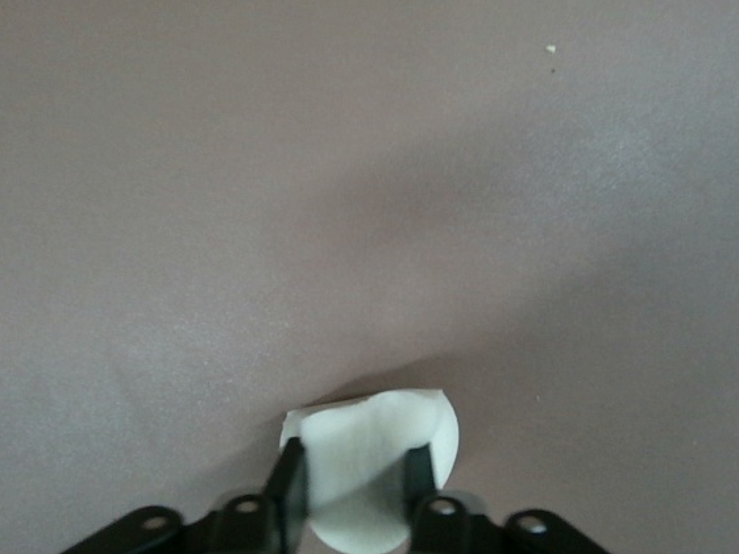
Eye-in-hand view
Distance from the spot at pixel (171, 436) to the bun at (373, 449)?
7.6 cm.
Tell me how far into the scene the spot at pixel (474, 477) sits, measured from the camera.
17.9 cm.
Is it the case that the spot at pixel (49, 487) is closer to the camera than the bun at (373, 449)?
No.
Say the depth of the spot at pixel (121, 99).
17.8 cm.
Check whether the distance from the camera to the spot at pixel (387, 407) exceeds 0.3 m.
No.
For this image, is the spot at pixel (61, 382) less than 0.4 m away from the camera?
Yes.
